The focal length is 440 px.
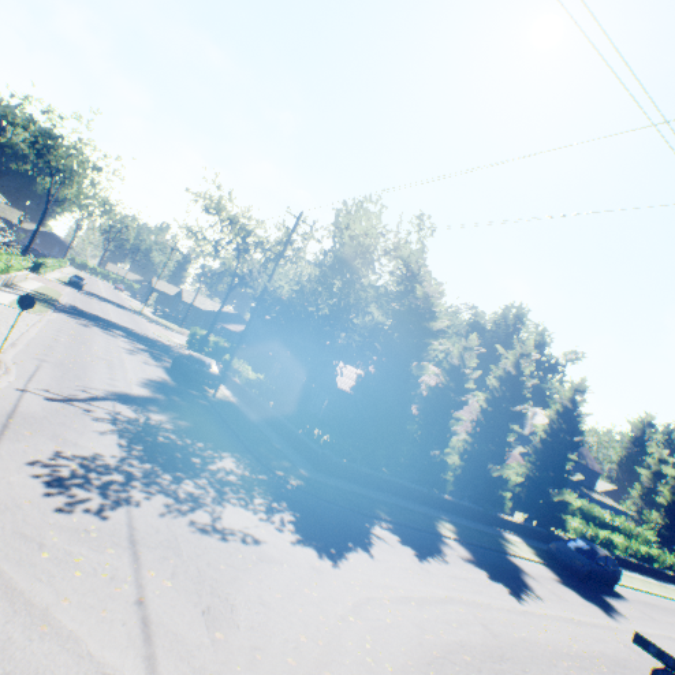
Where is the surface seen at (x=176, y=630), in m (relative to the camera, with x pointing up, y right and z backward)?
(-4.20, -2.32, -6.58)

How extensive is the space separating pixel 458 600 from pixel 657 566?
35770 mm

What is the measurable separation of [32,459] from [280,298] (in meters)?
17.5

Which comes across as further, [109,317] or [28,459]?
[109,317]

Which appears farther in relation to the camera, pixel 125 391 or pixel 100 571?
pixel 125 391

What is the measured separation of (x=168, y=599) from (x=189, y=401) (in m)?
15.3

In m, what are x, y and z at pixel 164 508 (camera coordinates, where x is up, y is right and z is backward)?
(-3.77, -3.83, -9.90)

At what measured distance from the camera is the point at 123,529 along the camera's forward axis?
839cm

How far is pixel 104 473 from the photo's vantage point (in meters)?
10.1

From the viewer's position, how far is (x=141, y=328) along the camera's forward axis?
4437cm

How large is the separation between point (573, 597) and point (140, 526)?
59.7 feet

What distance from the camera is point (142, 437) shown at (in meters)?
13.6

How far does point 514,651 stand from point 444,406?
1337 cm

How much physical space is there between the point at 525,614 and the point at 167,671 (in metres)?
12.3

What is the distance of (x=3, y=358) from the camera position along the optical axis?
48.2 feet

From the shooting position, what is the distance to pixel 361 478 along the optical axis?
20.7 m

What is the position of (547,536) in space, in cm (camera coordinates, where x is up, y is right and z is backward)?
(-1226, 1301, -2857)

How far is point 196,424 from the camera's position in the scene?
711 inches

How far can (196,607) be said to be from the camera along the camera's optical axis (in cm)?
726

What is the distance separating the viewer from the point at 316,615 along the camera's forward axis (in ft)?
28.4

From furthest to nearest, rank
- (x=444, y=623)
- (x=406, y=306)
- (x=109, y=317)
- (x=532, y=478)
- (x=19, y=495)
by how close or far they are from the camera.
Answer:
(x=109, y=317)
(x=532, y=478)
(x=406, y=306)
(x=444, y=623)
(x=19, y=495)

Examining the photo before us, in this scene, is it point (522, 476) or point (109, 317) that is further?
point (109, 317)

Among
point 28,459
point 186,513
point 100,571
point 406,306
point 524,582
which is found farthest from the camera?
point 406,306
